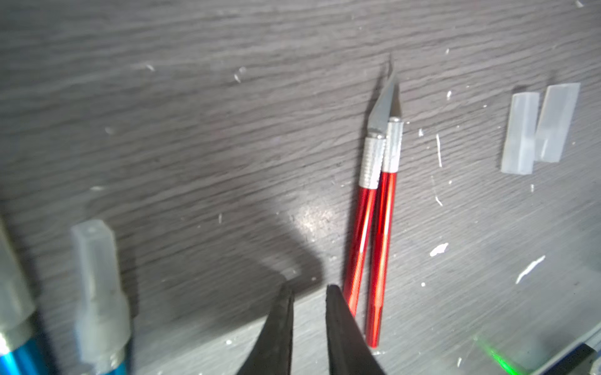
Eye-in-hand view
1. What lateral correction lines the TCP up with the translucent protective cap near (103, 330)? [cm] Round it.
left 6
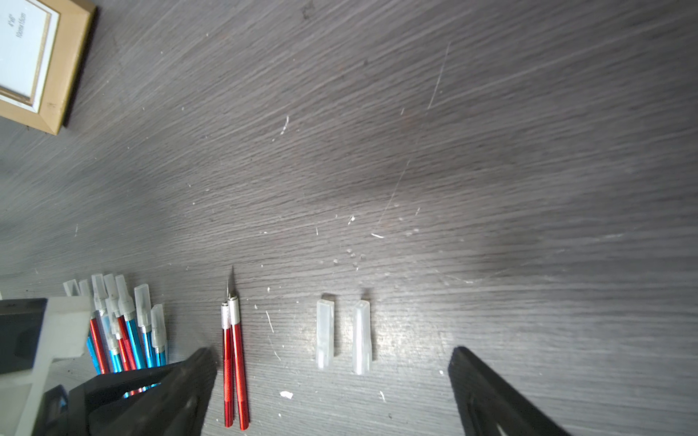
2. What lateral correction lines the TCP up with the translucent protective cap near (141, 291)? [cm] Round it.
left 21
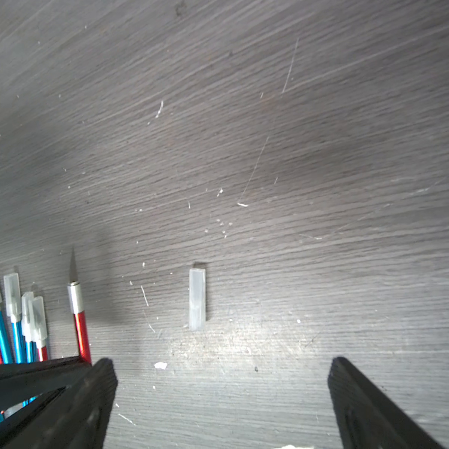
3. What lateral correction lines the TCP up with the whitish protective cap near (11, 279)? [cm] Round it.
left 24
